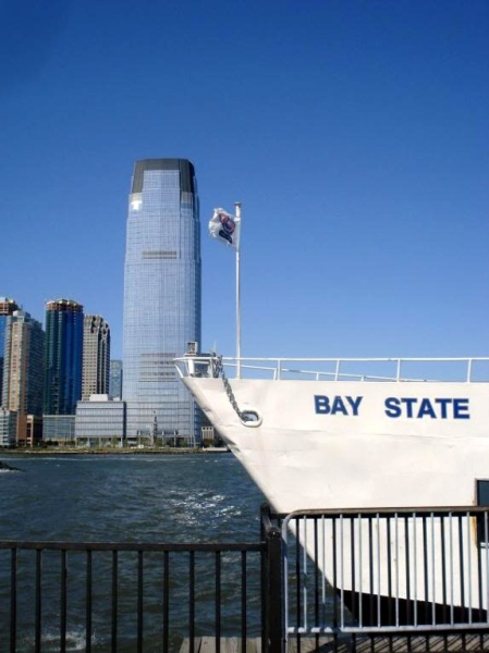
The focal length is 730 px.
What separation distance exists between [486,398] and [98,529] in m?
19.9

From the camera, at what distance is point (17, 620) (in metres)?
13.0

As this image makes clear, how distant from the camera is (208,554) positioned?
19625 millimetres

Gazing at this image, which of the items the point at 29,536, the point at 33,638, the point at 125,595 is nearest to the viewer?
the point at 33,638

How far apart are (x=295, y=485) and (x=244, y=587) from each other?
4.39m

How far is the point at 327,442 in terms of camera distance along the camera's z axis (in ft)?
33.4

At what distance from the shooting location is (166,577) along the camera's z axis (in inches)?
223

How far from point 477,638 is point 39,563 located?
4417 mm

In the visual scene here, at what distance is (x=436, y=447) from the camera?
390 inches

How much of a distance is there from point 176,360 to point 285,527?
5.11 metres

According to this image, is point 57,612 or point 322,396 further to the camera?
point 57,612

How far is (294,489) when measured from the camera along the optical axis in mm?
10281

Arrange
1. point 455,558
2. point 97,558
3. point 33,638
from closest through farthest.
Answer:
point 455,558 → point 33,638 → point 97,558

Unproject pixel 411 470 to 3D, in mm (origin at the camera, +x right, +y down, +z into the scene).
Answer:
(2283, 1977, 10008)

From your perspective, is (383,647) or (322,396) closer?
(383,647)

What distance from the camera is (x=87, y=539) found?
2344 centimetres

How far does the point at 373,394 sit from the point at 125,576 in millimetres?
9726

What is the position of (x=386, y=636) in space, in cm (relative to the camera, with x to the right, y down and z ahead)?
(141, 308, 727)

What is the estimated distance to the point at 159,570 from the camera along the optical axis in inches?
687

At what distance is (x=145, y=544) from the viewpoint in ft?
18.5

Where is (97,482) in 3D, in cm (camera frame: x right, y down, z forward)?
(-1311, 1393, 6512)

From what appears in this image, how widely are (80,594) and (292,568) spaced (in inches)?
193
